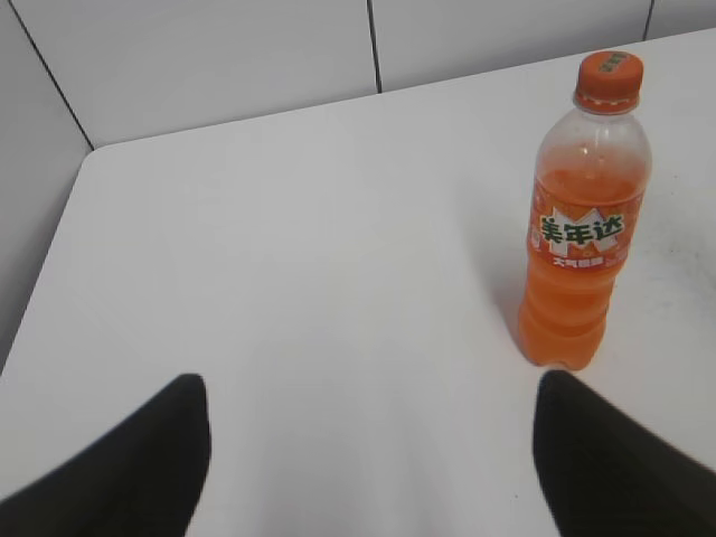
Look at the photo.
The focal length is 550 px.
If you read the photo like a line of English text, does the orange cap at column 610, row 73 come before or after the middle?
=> After
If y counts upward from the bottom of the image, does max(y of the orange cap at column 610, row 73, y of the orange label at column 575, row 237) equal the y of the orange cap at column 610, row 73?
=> Yes
